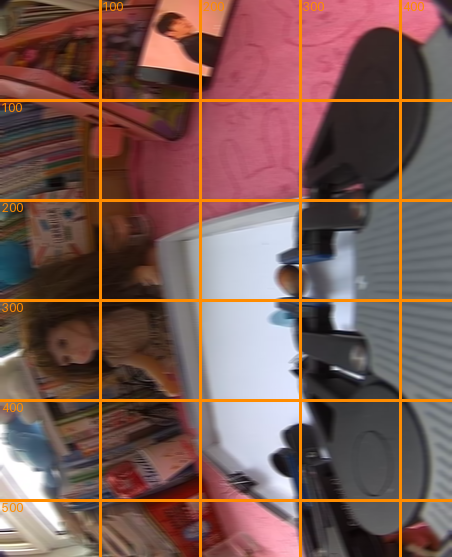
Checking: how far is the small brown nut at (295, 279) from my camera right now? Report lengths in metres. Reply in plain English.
Somewhere near 0.14 metres.
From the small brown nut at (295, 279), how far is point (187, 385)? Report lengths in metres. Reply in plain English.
They're about 0.23 metres apart.
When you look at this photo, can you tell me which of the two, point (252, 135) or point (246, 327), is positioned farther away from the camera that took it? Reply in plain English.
My answer is point (246, 327).
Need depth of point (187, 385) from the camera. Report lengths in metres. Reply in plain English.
I'd estimate 0.31 metres.
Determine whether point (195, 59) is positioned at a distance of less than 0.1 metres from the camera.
No.
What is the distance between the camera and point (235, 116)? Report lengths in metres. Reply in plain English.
I'd estimate 0.20 metres.
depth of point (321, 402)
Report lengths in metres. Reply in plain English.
0.08 metres from the camera.
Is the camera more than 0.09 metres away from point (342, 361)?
No.
